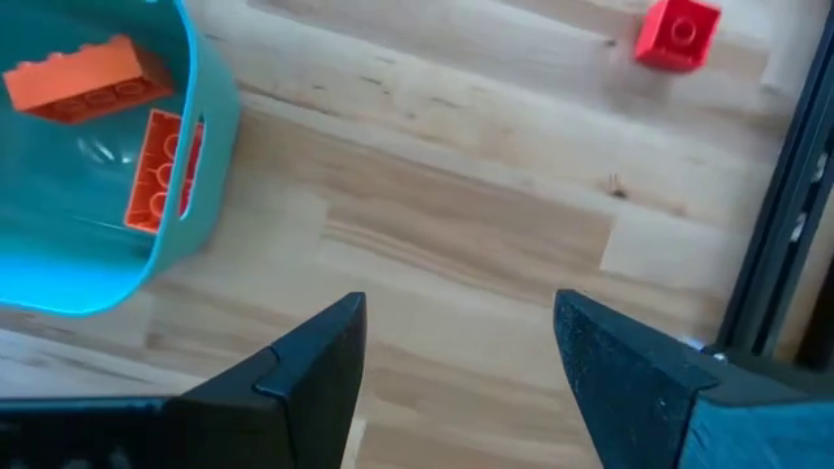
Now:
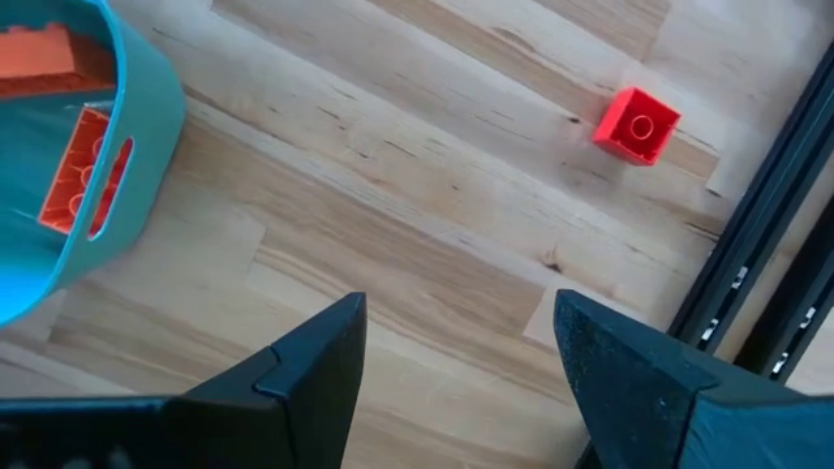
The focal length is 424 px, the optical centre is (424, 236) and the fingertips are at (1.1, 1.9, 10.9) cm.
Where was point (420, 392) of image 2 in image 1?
[502, 344]
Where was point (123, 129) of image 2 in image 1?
[197, 109]
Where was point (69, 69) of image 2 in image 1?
[137, 74]
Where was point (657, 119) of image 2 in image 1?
[698, 19]
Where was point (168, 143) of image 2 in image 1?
[229, 137]
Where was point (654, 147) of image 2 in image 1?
[701, 48]
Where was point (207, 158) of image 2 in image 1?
[265, 144]
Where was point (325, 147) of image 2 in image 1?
[373, 114]
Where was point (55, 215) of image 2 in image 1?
[139, 218]
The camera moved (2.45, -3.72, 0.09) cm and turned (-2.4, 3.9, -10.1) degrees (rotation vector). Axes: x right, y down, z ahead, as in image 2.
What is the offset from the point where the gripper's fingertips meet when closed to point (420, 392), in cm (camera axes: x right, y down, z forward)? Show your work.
Match in image 1: (502, 344)
Lens distortion: small
With the camera's turn undone = (502, 344) rotated by (2.4, -3.9, 10.1) degrees = (454, 334)
Parallax in y = 334 - 392 = -58 px
Pixels from centre = 334 - 236 = 98 px
Depth = (focal length * move down - pixels from centre * move ahead) / parallax = (424 * (-3.72) - 98 * 0.09) / (-58) = (-1577.28 - 8.82) / (-58) = -1586.1 / (-58) = 27.3 cm
Right of the camera = (x - centre x) * depth / focal length = (420 - 424) * 27.3 / 424 = -0.3 cm
Down from the camera = (y - centre y) * depth / focal length = (392 - 236) * 27.3 / 424 = 10.0 cm
From the fingertips = (right, down, depth) - fingertips = (-0.3, 10.0, 27.3) - (1.1, 1.9, 10.9) = (-1.4, 8.1, 16.4) cm
Would the fingertips close on that exact spot? no
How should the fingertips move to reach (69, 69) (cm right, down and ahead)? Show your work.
Match in image 1: (137, 74)
Lens distortion: small
With the camera's turn undone = (137, 74) rotated by (2.4, -3.9, 10.1) degrees = (124, -9)
Parallax in y = -9 - 69 = -78 px
Pixels from centre = -9 - 236 = -245 px
Depth = (focal length * move down - pixels from centre * move ahead) / parallax = (424 * (-3.72) - (-245) * 0.09) / (-78) = (-1577.28 - (-22.05)) / (-78) = -1555.23 / (-78) = 19.9 cm
Right of the camera ≈ -16.9 cm
Down from the camera ≈ -8.0 cm
From the fingertips = (right, down, depth) - fingertips = (-16.9, -8.0, 19.9) - (1.1, 1.9, 10.9) = (-18.0, -9.9, 9.0) cm
Would the fingertips close on that exact spot? no
